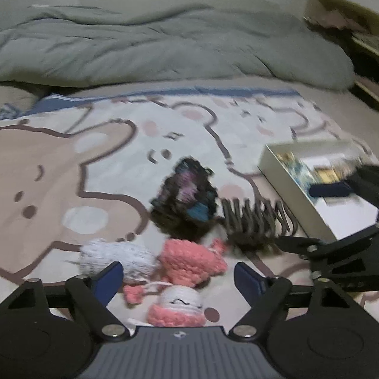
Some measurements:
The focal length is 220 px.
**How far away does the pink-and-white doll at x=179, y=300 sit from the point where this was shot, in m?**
0.182 meters

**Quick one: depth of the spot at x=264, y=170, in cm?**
37.9 centimeters

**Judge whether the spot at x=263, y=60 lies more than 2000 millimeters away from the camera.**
no

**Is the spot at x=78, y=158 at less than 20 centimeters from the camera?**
no

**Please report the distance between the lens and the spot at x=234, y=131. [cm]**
46.1 centimeters

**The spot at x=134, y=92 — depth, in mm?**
533 millimeters

